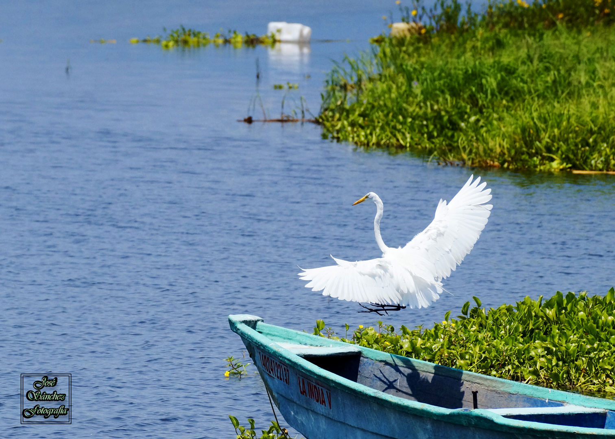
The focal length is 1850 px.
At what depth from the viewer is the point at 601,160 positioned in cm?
3606

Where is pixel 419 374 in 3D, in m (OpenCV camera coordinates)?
(0.91, 1.26, 15.00)

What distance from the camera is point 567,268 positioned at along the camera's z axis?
25078 millimetres

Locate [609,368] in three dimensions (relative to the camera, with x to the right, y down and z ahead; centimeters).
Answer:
(267, 132, 1634)

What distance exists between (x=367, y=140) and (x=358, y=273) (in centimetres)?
2958

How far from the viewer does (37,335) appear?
65.0ft

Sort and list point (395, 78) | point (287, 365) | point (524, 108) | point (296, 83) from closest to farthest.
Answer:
point (287, 365) < point (524, 108) < point (395, 78) < point (296, 83)

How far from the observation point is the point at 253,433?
596 inches

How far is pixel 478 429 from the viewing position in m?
11.6

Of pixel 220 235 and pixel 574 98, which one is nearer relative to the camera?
pixel 220 235

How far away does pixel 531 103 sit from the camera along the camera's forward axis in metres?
39.0

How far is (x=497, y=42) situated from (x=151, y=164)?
11325mm

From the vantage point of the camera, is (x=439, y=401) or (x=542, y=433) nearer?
(x=542, y=433)

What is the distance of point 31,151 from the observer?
1650 inches

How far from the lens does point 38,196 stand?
3331 centimetres

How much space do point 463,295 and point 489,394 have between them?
29.1 feet

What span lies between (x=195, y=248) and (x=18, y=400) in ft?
33.5

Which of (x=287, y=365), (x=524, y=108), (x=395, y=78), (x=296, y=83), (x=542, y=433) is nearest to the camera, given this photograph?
(x=542, y=433)

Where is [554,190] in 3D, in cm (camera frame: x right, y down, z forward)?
(458, -54, 3428)

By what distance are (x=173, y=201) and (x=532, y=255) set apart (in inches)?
344

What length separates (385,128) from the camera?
4337cm

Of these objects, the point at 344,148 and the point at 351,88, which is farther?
the point at 351,88

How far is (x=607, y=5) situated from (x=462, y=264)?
29397 millimetres
